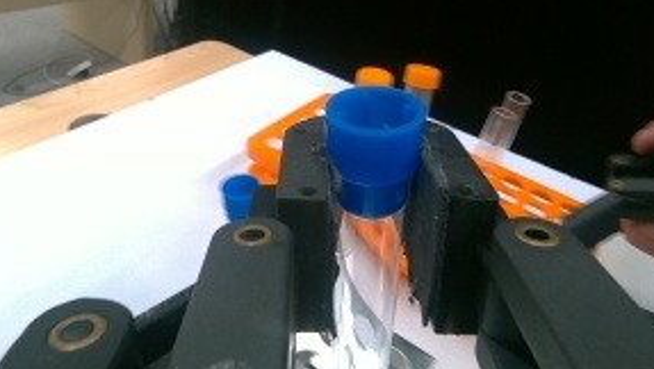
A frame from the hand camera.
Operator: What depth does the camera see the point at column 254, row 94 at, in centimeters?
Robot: Around 51.8 cm.
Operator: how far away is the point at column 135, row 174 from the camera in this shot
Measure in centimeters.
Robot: 38.6 cm or so.
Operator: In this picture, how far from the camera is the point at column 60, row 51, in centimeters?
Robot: It's 196.2 cm away.
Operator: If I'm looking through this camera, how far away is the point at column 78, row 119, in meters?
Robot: Around 0.465 m.
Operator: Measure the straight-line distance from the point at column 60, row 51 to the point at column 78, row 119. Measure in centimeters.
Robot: Roughly 179.0 cm.
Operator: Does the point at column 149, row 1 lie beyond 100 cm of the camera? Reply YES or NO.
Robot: YES
